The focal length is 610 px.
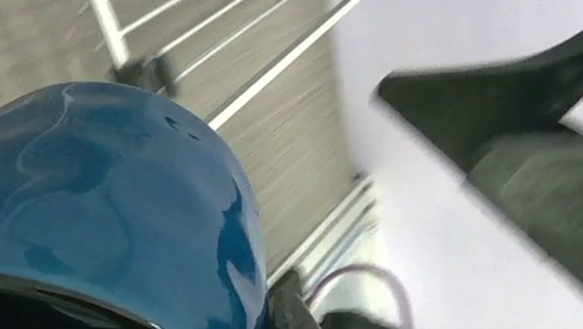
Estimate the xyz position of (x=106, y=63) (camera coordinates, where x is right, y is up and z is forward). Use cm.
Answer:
(-13.1, 7.1, 43.1)

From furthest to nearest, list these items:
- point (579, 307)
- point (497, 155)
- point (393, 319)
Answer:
1. point (393, 319)
2. point (579, 307)
3. point (497, 155)

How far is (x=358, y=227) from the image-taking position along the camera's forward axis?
0.830 meters

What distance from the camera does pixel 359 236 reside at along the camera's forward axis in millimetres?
833

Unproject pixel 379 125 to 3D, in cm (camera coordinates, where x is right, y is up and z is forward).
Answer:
(10.9, 4.7, 78.3)

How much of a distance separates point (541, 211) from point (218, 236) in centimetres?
10.8

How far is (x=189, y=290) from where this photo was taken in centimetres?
9.2

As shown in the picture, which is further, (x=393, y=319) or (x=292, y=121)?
(x=393, y=319)

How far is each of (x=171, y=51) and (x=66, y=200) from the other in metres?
0.411

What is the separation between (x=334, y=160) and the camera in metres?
0.762

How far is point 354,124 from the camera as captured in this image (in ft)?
2.614

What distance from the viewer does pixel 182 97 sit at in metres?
0.504

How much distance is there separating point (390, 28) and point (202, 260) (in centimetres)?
65.2

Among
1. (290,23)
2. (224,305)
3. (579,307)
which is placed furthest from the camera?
(579,307)

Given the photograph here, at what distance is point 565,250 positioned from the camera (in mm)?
182

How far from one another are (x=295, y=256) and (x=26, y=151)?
58.9cm

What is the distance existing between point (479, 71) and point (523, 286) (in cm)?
60.9

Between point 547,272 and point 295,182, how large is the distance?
1.157ft

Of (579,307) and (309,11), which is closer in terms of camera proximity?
(309,11)

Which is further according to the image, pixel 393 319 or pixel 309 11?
pixel 393 319

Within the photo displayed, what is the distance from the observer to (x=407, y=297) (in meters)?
0.893

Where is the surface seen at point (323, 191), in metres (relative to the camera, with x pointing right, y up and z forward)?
(0.037, -0.034, 0.737)

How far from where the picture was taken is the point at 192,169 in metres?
0.124
